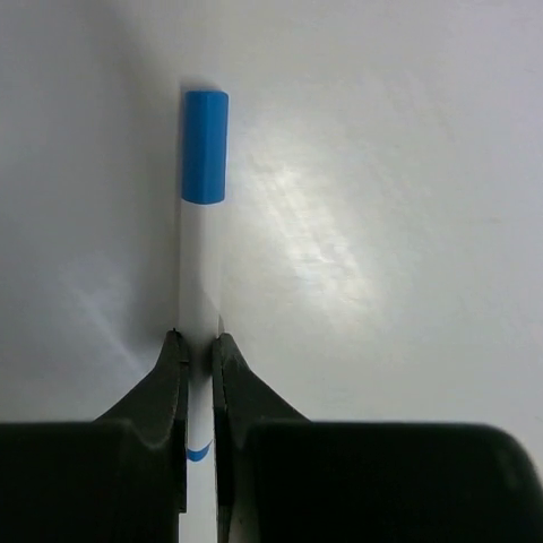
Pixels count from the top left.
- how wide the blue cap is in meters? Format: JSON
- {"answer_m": 0.012}
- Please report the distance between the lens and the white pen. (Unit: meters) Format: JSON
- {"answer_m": 0.130}
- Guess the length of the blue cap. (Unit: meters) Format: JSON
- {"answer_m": 0.029}
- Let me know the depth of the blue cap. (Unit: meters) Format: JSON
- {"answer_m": 0.115}
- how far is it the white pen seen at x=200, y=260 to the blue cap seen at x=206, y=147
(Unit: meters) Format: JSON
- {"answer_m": 0.033}
